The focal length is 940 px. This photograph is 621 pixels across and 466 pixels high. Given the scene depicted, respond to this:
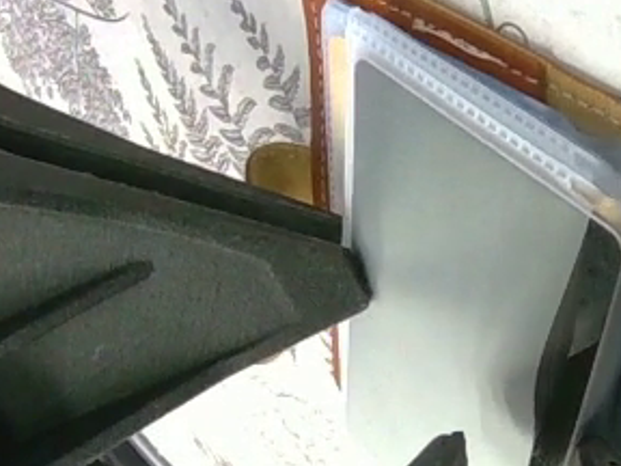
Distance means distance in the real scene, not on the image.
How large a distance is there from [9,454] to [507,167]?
0.340 feet

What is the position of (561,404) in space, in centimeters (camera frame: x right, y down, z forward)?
(3.6, 2.5, 13.1)

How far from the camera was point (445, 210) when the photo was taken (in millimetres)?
143

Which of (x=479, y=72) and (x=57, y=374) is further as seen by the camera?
(x=57, y=374)

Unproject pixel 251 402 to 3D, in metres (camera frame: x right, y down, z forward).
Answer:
(-0.018, 0.053, 0.297)

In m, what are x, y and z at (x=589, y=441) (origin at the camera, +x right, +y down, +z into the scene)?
(0.040, 0.030, 0.130)

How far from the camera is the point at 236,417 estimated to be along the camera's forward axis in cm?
31.5

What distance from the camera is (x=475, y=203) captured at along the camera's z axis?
135 mm

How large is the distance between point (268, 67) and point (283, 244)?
0.188 feet

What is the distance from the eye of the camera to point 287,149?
0.672 feet

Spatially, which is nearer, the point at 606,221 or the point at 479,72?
the point at 606,221

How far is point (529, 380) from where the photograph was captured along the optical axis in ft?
0.45

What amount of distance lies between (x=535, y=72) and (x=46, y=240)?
8.1cm

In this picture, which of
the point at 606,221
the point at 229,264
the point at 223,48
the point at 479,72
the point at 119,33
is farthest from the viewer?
the point at 119,33

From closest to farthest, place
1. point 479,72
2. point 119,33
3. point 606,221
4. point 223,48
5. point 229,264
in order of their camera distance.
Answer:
point 606,221, point 479,72, point 229,264, point 223,48, point 119,33

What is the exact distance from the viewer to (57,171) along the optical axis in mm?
158

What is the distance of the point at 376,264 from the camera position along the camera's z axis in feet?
0.55

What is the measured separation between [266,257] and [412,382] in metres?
0.04

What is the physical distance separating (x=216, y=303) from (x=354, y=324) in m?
0.03

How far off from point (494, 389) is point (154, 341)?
58 mm

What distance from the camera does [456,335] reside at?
0.496ft

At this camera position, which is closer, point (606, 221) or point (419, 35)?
point (606, 221)

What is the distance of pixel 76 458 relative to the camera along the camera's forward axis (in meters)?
0.17
